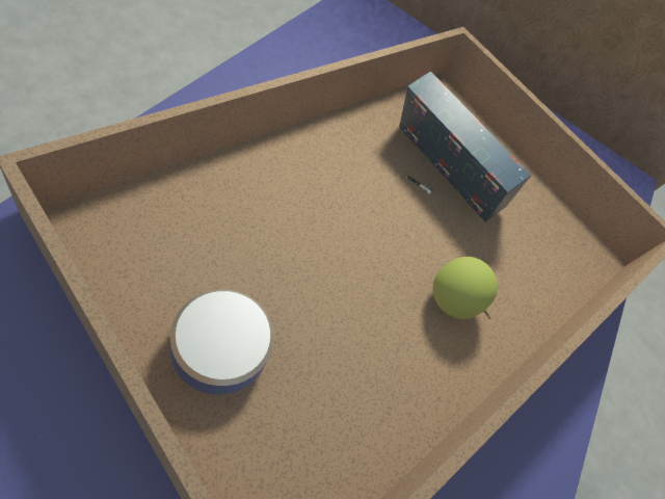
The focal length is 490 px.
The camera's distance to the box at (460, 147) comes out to 55.5 centimetres.
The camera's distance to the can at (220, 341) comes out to 40.0 centimetres.
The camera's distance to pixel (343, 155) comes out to 59.8 centimetres.
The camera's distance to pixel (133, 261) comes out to 45.1 centimetres.
